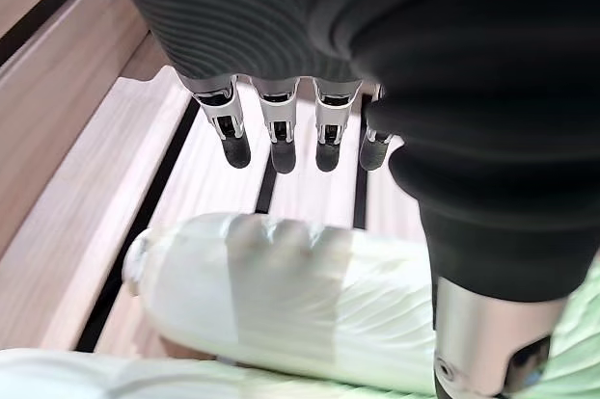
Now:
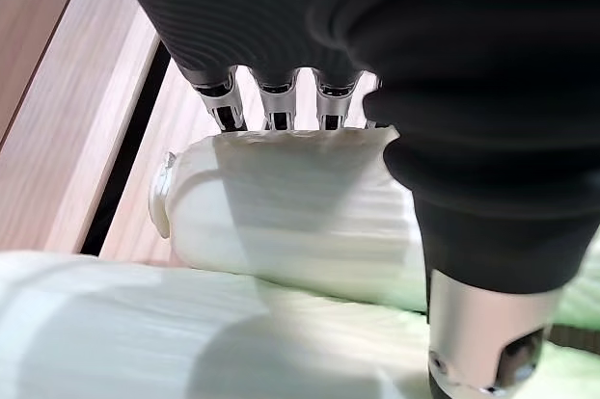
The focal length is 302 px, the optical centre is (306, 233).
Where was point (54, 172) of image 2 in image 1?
[51, 283]
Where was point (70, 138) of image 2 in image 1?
[71, 249]
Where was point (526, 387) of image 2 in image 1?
out of view
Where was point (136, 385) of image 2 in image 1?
out of view
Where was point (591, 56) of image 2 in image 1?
on the gripper
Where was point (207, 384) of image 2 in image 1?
out of view
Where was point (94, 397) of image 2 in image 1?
out of view
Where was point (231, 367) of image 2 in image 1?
out of view
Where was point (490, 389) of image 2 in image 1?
on the gripper
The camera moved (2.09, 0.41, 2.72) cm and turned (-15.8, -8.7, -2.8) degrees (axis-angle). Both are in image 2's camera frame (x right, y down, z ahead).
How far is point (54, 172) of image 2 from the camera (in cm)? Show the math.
In image 1: (51, 283)
Lens distortion: small
Without the rotation = (51, 283) rotated by (15.8, 8.7, 2.8) degrees = (122, 188)
Parallax in x = 122 - 54 = 68 px
Pixels from centre = 122 - 306 = -184 px
Depth = (focal length × move right - pixels from centre × move ahead) / parallax = (302 × 2.09 - (-184) × 2.72) / 68 = (631.18 - (-500.48)) / 68 = 1131.66 / 68 = 16.6 cm
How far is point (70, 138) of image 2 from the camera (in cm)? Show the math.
In image 1: (71, 249)
Lens distortion: small
Without the rotation = (71, 249) rotated by (15.8, 8.7, 2.8) degrees = (134, 157)
Parallax in x = 134 - 70 = 64 px
Pixels from centre = 134 - 306 = -172 px
Depth = (focal length × move right - pixels from centre × move ahead) / parallax = (302 × 2.09 - (-172) × 2.72) / 64 = (631.18 - (-467.84)) / 64 = 1099.02 / 64 = 17.2 cm
